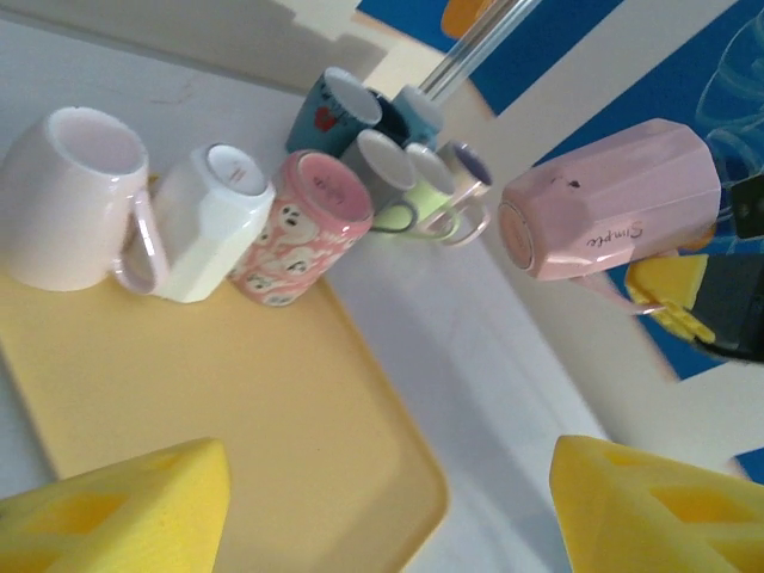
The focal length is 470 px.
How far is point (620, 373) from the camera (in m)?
0.758
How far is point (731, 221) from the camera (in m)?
0.333
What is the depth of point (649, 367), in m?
0.732
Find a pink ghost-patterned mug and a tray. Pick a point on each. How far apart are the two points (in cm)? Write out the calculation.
Pink ghost-patterned mug: pixel (322, 211), depth ≈ 35.1 cm
Tray: pixel (123, 375), depth ≈ 30.7 cm
Offset across the image ≈ 17.0 cm
Depth offset = 35.1 - 30.7 = 4.4 cm
Distance = √(offset across the image² + depth offset²) = √(17.0² + 4.4²) = 17.6 cm
